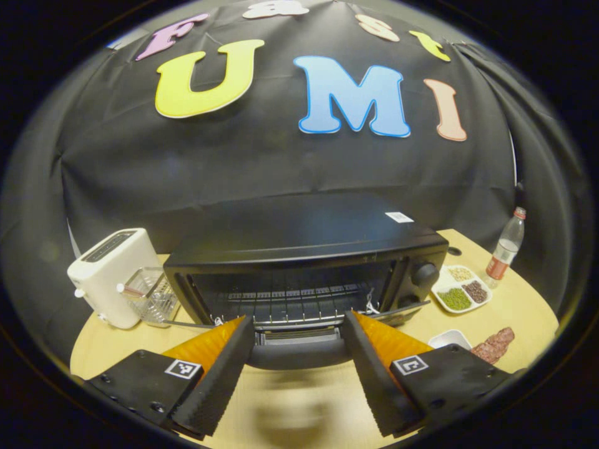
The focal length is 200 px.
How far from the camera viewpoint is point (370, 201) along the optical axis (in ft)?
1.15

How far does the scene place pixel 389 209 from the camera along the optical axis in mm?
303

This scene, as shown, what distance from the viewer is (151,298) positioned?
0.833 ft

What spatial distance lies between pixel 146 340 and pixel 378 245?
1.430ft

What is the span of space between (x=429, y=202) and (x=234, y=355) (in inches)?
27.28

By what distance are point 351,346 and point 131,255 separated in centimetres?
41.7

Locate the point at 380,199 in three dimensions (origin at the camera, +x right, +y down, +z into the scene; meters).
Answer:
(0.156, -0.054, 0.360)

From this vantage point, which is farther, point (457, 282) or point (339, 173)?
point (339, 173)

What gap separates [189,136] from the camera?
402 millimetres

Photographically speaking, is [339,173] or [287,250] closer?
[287,250]

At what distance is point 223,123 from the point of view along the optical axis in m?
0.41

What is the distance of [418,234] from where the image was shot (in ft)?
0.70

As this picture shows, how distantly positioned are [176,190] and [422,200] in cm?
73.3

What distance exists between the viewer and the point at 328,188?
51.0cm

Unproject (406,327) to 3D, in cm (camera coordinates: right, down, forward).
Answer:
(19.3, 20.5, 27.3)

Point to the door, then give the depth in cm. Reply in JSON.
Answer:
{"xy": [297, 353], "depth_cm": 12.3}

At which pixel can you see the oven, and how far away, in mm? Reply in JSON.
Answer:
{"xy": [305, 262], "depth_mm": 183}

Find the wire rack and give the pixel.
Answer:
(292, 300)

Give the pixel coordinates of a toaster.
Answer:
(112, 284)

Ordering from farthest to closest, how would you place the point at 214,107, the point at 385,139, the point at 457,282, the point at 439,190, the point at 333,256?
1. the point at 439,190
2. the point at 385,139
3. the point at 214,107
4. the point at 457,282
5. the point at 333,256

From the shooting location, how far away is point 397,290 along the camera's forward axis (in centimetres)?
22.5
